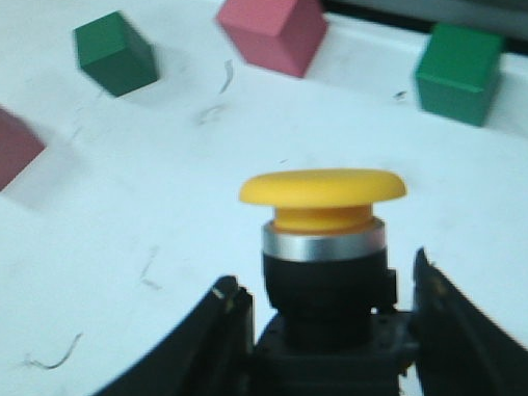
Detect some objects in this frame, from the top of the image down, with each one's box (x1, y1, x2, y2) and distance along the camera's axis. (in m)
- green cube: [74, 11, 159, 97], 0.425 m
- green cube: [415, 24, 504, 126], 0.338 m

